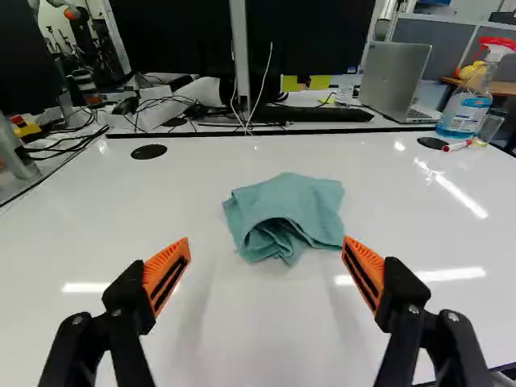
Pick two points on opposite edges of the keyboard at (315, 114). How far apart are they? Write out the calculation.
Real span ≈ 42.1 cm
Opposite edges: (254, 114), (370, 114)
Span in pixels = 370 - 254 = 116 px
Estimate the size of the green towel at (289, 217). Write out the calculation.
Real span ≈ 19.0 cm
Opposite edges: (233, 236), (340, 201)
Span in pixels = √((340 - 233)² + (236 - 201)²) = 113 px
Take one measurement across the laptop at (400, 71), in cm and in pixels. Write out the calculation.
Real span ≈ 25.2 cm
Opposite edges: (399, 122), (402, 43)
Span in pixels = √((402 - 399)² + (122 - 43)²) = 79 px
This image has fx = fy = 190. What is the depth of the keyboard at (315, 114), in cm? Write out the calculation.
Distance from the camera = focal length · real span / span in pixels = 190 · 42.1 / 116 = 69.0 cm
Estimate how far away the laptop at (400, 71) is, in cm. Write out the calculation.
Distance from the camera = focal length · real span / span in pixels = 190 · 25.2 / 79 = 60.6 cm
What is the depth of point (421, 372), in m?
0.175
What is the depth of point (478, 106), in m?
0.534
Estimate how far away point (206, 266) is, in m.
0.262
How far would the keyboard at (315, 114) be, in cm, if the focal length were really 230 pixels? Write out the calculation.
Distance from the camera = focal length · real span / span in pixels = 230 · 42.1 / 116 = 83.5 cm
